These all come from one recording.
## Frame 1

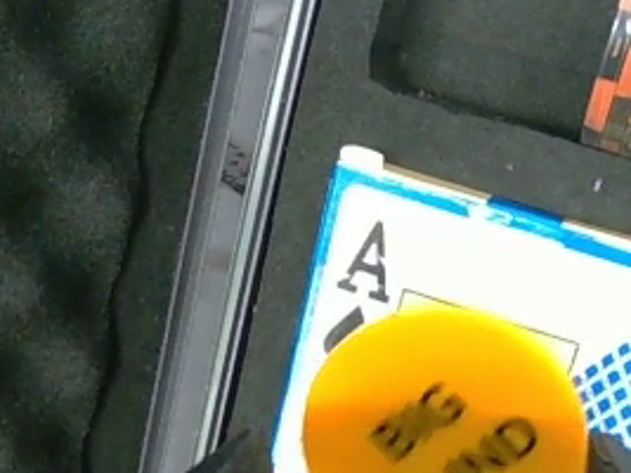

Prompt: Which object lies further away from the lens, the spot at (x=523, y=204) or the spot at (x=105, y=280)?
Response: The spot at (x=105, y=280).

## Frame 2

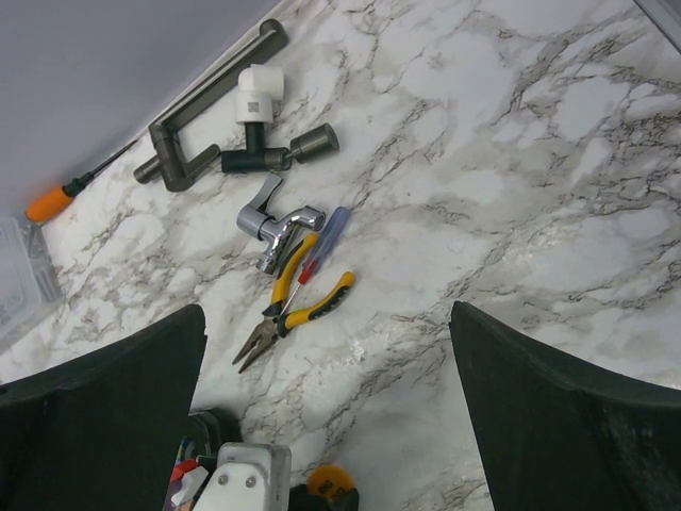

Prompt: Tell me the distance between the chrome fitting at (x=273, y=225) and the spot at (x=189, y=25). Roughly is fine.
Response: 235 mm.

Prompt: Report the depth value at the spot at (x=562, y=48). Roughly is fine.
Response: 342 mm.

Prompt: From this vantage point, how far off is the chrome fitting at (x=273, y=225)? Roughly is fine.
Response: 412 mm.

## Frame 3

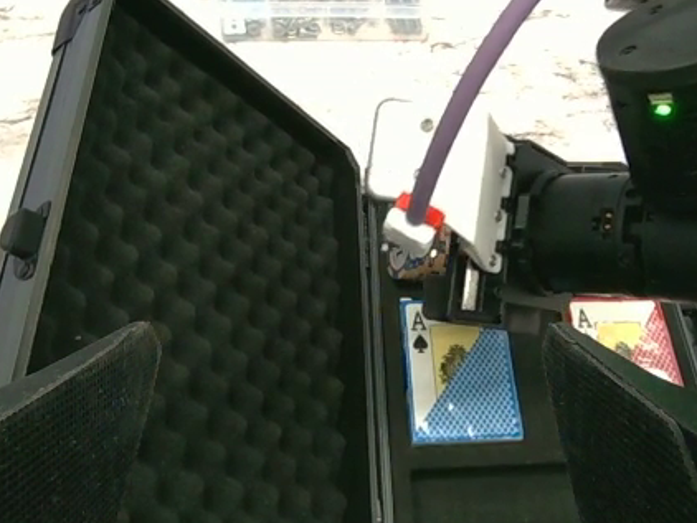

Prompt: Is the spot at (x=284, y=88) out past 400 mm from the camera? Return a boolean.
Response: True

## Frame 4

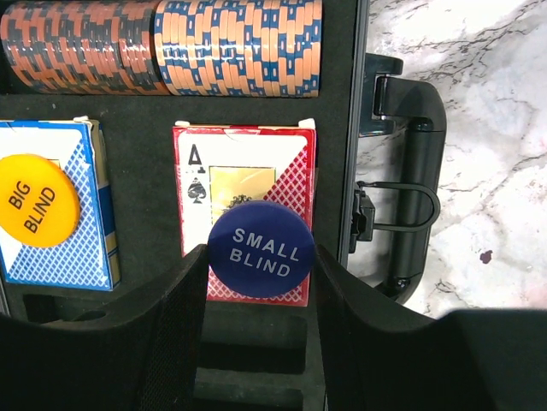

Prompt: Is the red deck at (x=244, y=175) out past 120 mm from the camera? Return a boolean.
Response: True

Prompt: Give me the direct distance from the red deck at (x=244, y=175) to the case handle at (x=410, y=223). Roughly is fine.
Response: 103 mm.

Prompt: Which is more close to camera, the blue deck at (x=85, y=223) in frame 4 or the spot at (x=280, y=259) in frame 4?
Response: The spot at (x=280, y=259) in frame 4.

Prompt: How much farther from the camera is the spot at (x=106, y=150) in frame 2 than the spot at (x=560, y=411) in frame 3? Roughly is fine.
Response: 393 mm.

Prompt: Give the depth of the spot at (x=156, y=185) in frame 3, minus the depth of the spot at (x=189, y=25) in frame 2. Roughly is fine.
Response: -102 mm.

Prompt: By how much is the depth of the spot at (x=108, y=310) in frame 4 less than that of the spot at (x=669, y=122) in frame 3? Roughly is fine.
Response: 132 mm.

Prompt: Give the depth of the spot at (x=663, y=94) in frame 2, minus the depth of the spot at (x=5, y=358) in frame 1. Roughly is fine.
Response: 138 mm.

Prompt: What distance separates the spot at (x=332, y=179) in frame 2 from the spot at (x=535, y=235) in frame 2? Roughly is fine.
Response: 193 mm.

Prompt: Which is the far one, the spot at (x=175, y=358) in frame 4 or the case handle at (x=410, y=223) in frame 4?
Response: The case handle at (x=410, y=223) in frame 4.

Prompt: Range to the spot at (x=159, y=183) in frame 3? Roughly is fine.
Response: 335 mm.

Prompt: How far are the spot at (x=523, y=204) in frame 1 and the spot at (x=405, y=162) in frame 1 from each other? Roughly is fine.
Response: 22 mm.

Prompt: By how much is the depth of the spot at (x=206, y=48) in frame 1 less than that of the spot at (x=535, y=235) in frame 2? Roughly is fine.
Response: 170 mm.

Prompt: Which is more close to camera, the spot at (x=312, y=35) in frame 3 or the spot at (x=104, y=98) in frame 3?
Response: The spot at (x=104, y=98) in frame 3.

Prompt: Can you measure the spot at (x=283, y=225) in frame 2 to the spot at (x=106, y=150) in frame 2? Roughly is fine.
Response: 296 mm.

